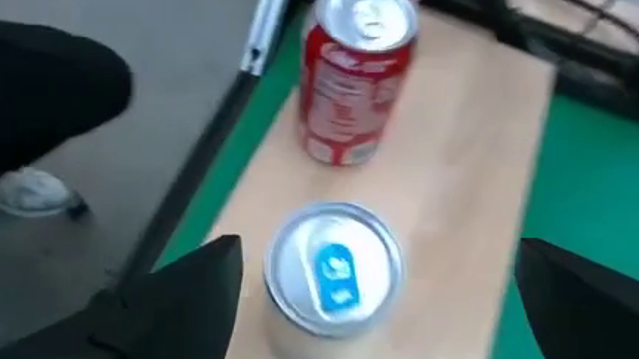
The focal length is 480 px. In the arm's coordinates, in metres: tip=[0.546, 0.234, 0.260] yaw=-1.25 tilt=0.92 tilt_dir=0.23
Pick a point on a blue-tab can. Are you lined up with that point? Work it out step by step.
Blue-tab can: at (333, 256)
Going straight down, the gripper lands at: (341, 337)
Gap right in the image ≈ -0.003 m
Gap up in the image ≈ 0.029 m
Image right, in the arm's axes = (cos(yaw), sin(yaw)) = (cos(-1.25), sin(-1.25)) = (0.315, -0.949)
Image up, in the arm's axes = (-sin(yaw), cos(yaw)) = (0.949, 0.315)
Move = gap right × image right + gap up × image up = -0.003 × (0.315, -0.949) + 0.029 × (0.949, 0.315) = (0.027, 0.012) m
Target = tip + move = (0.546, 0.234) + (0.027, 0.012) = (0.573, 0.246) m
Length of the move = √(0.027² + 0.012²) = 0.030 m
Lined up (within 0.02 m)? 0.030 ≥ 0.02, so no
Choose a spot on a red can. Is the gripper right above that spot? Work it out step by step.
Red can: at (358, 31)
Going straight down, the gripper lands at: (341, 337)
Gap right in the image ≈ 0.008 m
Gap up in the image ≈ 0.148 m
Image right, in the arm's axes = (cos(yaw), sin(yaw)) = (cos(-1.25), sin(-1.25)) = (0.315, -0.949)
Image up, in the arm's axes = (-sin(yaw), cos(yaw)) = (0.949, 0.315)
Move = gap right × image right + gap up × image up = 0.008 × (0.315, -0.949) + 0.148 × (0.949, 0.315) = (0.143, 0.039) m
Target = tip + move = (0.546, 0.234) + (0.143, 0.039) = (0.689, 0.273) m
Length of the move = √(0.143² + 0.039²) = 0.148 m
Lined up (within 0.02 m)? 0.148 ≥ 0.02, so no
